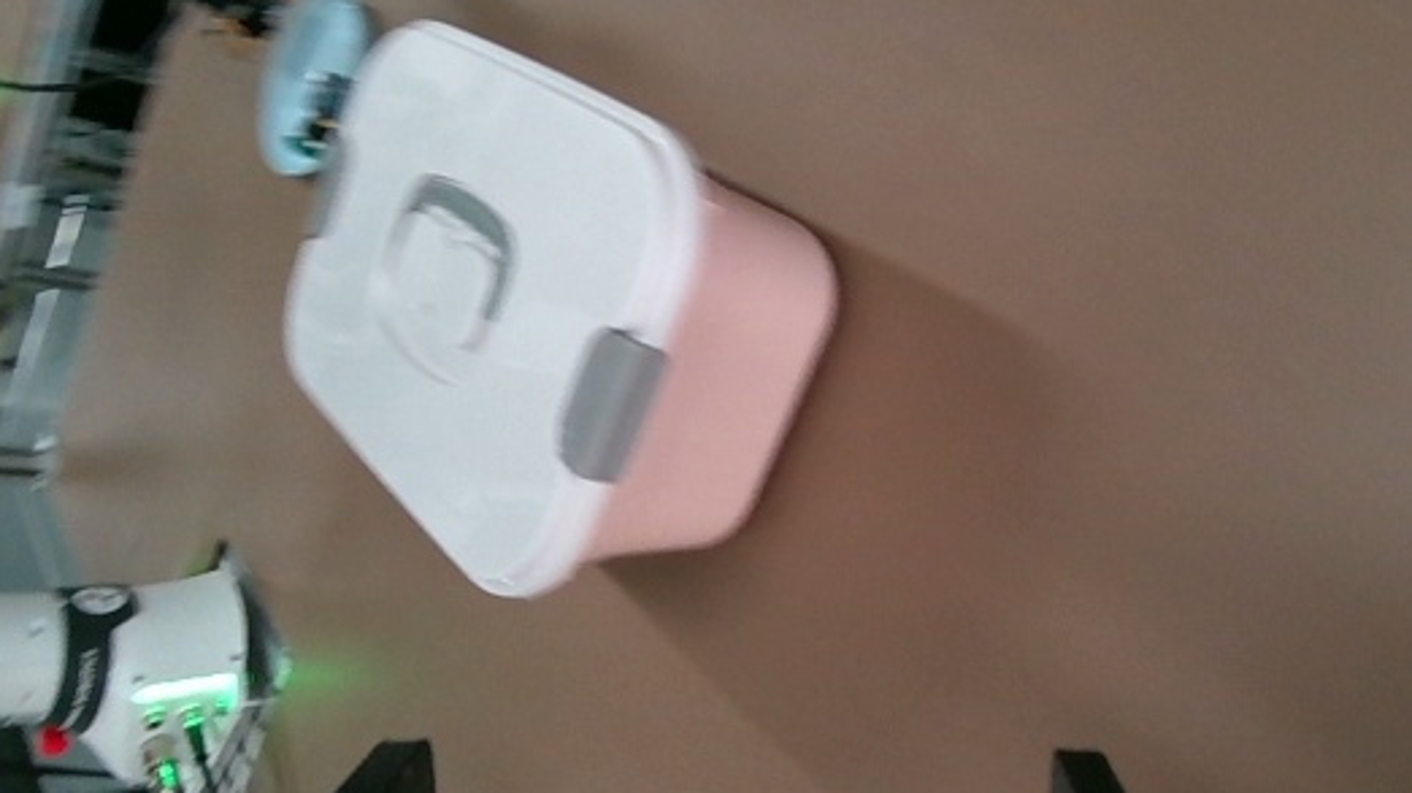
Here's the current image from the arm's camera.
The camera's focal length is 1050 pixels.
Could a parallel gripper set to 0.3m close around the box @ (493, 336)? Answer in JSON.

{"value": true}

Give me the depth of the box @ (493, 336). Use meters. Answer in JSON.

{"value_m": 0.513}

